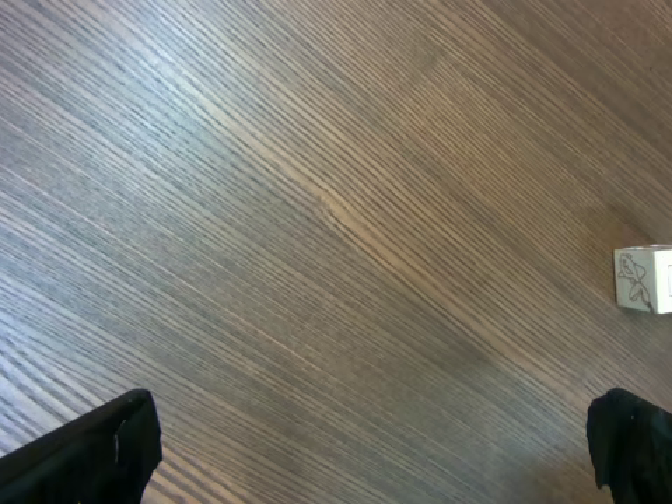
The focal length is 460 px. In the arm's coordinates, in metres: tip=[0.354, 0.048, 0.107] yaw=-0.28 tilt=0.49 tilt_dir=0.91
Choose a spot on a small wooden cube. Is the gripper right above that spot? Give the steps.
Small wooden cube: at (662, 286)
Spot straight below the gripper: (332, 323)
Error right in the picture ~ 0.152 m
Error up in the picture ~ 0.019 m
Picture right, in the arm's axes = (cos(yaw), sin(yaw)) = (cos(-0.28), sin(-0.28)) = (0.961, -0.276)
Picture up, in the arm's axes = (-sin(yaw), cos(yaw)) = (0.276, 0.961)
Move = error right * picture right + error up * picture up = 0.152 * (0.961, -0.276) + 0.019 * (0.276, 0.961) = (0.151, -0.024) m
Goal = tip + move = (0.354, 0.048) + (0.151, -0.024) = (0.505, 0.024) m
Length of the move = sqrt(0.151**2 + (-0.024)**2) = 0.153 m
Lined up (within 0.02 m)? 0.153 >= 0.02, so no
